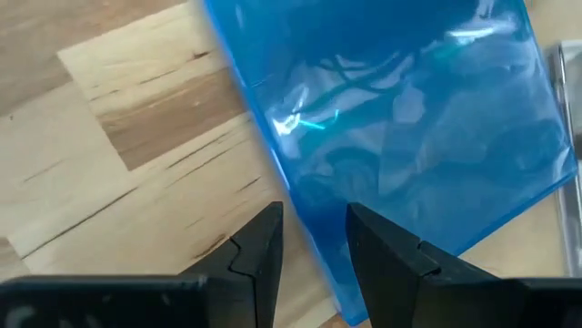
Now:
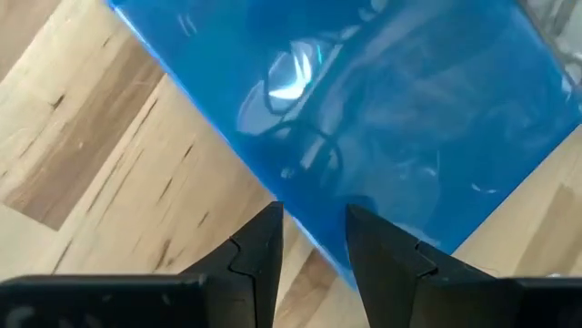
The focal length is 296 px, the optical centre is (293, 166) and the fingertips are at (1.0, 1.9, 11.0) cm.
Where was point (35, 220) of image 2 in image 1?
[115, 150]
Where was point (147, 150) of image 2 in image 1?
[249, 142]
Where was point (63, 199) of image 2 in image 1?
[152, 144]
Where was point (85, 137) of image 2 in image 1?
[204, 99]
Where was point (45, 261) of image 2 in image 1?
[104, 193]
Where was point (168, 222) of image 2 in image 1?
[233, 217]
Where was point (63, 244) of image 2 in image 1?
[128, 186]
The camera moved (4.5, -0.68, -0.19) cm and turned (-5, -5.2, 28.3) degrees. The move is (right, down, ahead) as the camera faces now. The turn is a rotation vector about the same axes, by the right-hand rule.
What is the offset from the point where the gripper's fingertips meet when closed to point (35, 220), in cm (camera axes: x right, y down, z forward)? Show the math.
Same point in image 1: (115, 150)
Lens distortion: small
Without the rotation = (115, 150) rotated by (5, 5.2, -28.3) degrees = (156, 202)
Disparity in x = 156 - 35 = 121 px
Pixels from centre = 156 - 293 = -137 px
Depth = (focal length × move right - pixels from centre × move ahead) / disparity = (296 × 4.5 - (-137) × (-0.19)) / 121 = (1332 - 26.03) / 121 = 1305.97 / 121 = 10.8 cm
Right of the camera ≈ -9.6 cm
Down from the camera ≈ 2.0 cm
From the fingertips = (right, down, depth) - fingertips = (-9.6, 2.0, 10.8) - (1.0, 1.9, 11.0) = (-10.6, 0.1, -0.2) cm
Between the fingers? no
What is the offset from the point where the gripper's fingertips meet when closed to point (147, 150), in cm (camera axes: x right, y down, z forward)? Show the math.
Same point in image 1: (249, 142)
Lens distortion: small
Without the rotation = (249, 142) rotated by (5, 5.2, -28.3) degrees = (263, 134)
Disparity in x = 263 - 147 = 116 px
Pixels from centre = 263 - 293 = -30 px
Depth = (focal length × move right - pixels from centre × move ahead) / disparity = (296 × 4.5 - (-30) × (-0.19)) / 116 = (1332 - 5.7) / 116 = 1326.3 / 116 = 11.4 cm
Right of the camera = (x - centre x) × depth / focal length = (147 - 293) × 11.4 / 296 = -5.6 cm
Down from the camera = (y - centre y) × depth / focal length = (150 - 166) × 11.4 / 296 = -0.6 cm
From the fingertips = (right, down, depth) - fingertips = (-5.6, -0.6, 11.4) - (1.0, 1.9, 11.0) = (-6.6, -2.5, 0.4) cm
Between the fingers? no
